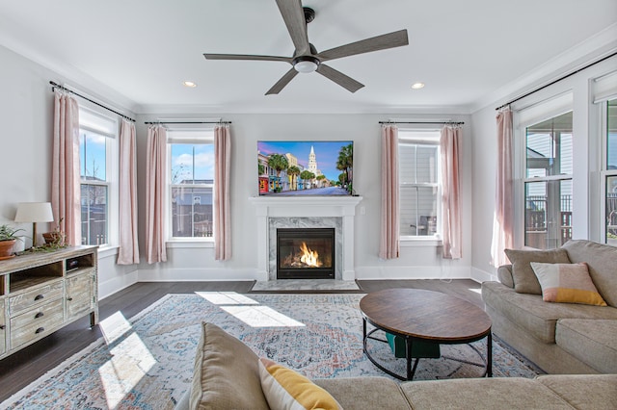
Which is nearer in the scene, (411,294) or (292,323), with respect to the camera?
(411,294)

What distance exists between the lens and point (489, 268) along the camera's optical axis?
4.10 metres

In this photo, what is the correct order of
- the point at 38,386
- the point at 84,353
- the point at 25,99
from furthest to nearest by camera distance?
1. the point at 25,99
2. the point at 84,353
3. the point at 38,386

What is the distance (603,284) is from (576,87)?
1.98 m

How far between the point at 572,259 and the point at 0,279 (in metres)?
4.64

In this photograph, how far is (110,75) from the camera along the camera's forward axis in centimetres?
324

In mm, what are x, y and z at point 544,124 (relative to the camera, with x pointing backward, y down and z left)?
(-3275, -957, -2803)

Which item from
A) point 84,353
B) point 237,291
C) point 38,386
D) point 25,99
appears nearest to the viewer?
point 38,386

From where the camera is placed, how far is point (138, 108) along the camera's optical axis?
14.0 feet

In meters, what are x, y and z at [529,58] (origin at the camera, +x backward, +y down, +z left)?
(-2.92, -1.56, -2.34)

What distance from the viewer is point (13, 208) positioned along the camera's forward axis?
8.45 feet

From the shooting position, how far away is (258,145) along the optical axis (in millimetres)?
4285

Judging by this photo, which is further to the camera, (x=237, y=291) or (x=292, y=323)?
(x=237, y=291)

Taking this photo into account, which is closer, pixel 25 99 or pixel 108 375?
pixel 108 375

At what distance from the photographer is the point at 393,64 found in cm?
301

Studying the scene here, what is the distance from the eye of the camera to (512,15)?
87.9 inches

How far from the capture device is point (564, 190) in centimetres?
304

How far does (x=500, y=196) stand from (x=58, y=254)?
4.92 meters

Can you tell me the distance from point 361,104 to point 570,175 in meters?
2.67

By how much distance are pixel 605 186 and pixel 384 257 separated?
2553 millimetres

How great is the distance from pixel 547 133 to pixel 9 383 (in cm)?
549

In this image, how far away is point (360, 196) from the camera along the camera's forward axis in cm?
427

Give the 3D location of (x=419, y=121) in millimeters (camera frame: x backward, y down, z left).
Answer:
(-4422, -1339, -1787)
